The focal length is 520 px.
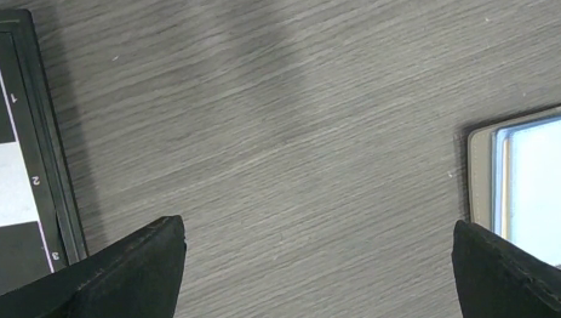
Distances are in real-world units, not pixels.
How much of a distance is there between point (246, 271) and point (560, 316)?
0.715 feet

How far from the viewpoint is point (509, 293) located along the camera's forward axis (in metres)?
0.100

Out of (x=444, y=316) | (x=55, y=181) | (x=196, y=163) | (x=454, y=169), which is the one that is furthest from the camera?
(x=444, y=316)

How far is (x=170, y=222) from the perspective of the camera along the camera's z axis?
14.3cm

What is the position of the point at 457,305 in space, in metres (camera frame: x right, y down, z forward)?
(0.111, 0.092, 0.319)

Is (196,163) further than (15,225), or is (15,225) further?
(196,163)

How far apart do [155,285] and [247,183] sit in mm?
145

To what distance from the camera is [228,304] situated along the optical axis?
0.946ft

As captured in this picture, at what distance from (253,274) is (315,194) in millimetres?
55

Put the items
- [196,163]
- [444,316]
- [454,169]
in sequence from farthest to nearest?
[444,316] → [454,169] → [196,163]

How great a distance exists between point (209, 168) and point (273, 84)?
52 mm

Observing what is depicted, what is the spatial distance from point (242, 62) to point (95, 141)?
3.05 inches

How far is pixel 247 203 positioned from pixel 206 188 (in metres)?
0.023

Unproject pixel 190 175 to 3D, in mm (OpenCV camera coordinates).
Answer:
(-43, 8, 262)

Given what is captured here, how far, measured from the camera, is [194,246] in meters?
0.274

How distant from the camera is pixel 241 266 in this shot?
0.927ft

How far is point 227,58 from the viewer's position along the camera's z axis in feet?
0.816

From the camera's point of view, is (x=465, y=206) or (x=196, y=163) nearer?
(x=196, y=163)

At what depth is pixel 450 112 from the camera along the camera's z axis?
27.8cm

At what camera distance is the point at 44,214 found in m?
0.235

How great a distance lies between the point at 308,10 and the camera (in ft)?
0.815

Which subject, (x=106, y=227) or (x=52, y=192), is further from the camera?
(x=106, y=227)

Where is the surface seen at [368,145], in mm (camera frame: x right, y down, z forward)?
(47, -7, 275)
